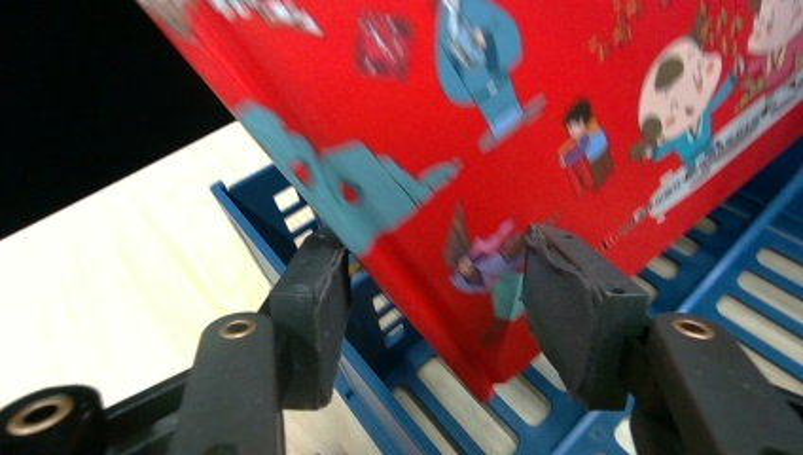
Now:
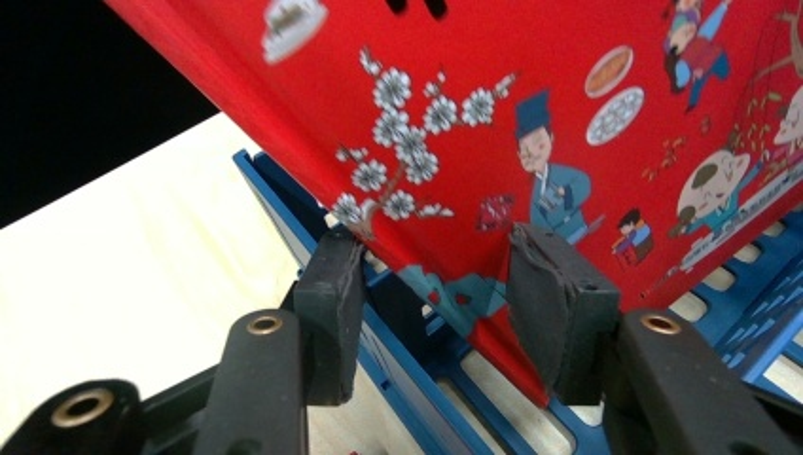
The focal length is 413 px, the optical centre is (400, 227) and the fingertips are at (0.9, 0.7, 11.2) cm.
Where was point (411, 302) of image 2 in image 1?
[371, 314]
